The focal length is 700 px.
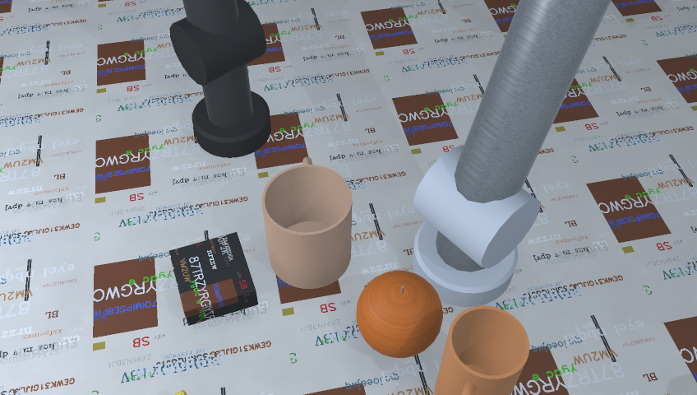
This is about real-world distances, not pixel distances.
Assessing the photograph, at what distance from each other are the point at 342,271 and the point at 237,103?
0.766ft

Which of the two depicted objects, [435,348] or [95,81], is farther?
[95,81]

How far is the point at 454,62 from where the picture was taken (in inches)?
38.17

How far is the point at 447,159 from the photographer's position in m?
0.664

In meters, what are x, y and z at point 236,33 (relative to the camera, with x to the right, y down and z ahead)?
(-0.119, -0.174, 0.744)

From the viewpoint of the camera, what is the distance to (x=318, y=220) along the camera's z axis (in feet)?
2.586

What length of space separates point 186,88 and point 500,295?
49.1cm

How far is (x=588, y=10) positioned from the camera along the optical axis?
51.2cm

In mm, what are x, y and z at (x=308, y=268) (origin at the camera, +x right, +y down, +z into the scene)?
(-40, 72, 709)

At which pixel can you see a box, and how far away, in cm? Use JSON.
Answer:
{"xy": [213, 278], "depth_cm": 71.2}

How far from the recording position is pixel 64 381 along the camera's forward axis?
0.672 metres

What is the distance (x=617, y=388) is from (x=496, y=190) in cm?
23.2

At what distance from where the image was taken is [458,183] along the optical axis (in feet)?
2.122

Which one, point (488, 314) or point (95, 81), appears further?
point (95, 81)

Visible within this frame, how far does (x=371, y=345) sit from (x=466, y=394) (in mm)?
123

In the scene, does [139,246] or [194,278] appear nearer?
[194,278]

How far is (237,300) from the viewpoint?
706 mm

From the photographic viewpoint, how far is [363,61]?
0.970 meters

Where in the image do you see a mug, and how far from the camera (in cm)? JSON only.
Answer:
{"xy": [308, 211], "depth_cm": 77.5}
